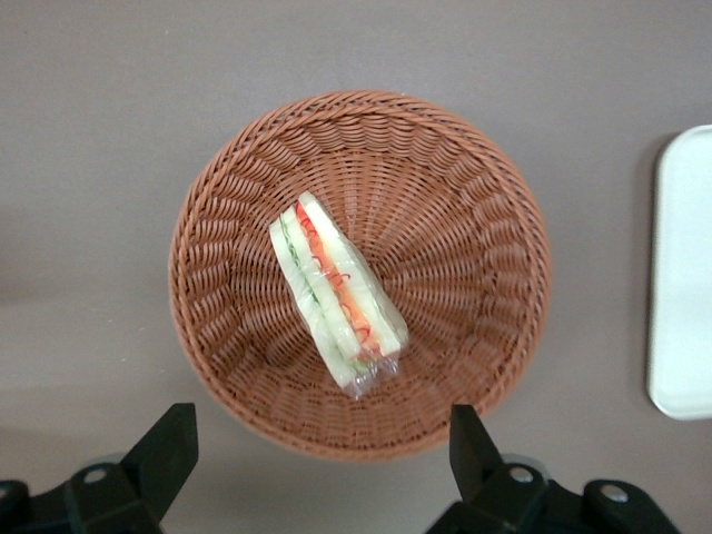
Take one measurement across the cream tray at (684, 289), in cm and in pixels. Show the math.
True span ≈ 26.1 cm
Edge pixels: (679, 135), (679, 419)
Span in the image = 419 - 135 = 284 px
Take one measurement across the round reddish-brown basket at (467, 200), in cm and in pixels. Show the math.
True span ≈ 28.9 cm
Edge pixels: (203, 379), (515, 169)
Span in the image = √((515 - 203)² + (379 - 169)²) = 376 px
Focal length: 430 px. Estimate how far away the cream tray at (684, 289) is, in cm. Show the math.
Depth = focal length × true span / span in the image = 430 × 26.1 / 284 = 39.5 cm
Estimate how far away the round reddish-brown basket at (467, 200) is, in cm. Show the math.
Depth = focal length × true span / span in the image = 430 × 28.9 / 376 = 33.1 cm
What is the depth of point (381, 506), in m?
0.433
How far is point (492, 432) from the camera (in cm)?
41.7
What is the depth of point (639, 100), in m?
0.356
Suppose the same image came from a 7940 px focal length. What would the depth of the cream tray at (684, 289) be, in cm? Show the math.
Depth = focal length × true span / span in the image = 7940 × 26.1 / 284 = 729.7 cm
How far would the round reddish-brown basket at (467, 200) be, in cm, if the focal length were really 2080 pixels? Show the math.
Depth = focal length × true span / span in the image = 2080 × 28.9 / 376 = 159.9 cm
